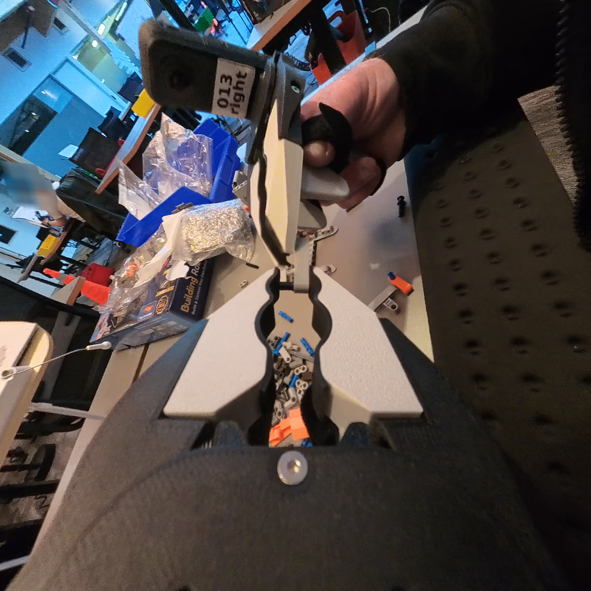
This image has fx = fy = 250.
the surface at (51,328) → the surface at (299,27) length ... 185 centimeters
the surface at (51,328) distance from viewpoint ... 114 centimeters
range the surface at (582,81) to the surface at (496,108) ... 16 centimeters
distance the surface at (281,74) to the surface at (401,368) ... 19 centimeters
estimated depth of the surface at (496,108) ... 24 centimeters
